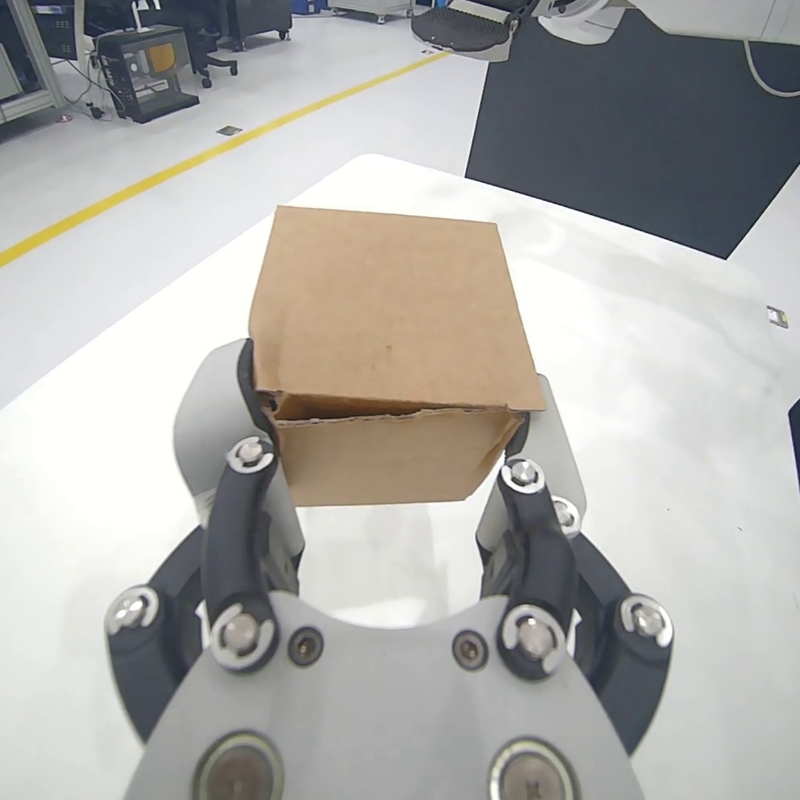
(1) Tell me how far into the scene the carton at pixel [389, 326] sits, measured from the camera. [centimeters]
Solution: 11 centimeters
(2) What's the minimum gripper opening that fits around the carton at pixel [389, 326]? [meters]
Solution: 0.08 meters
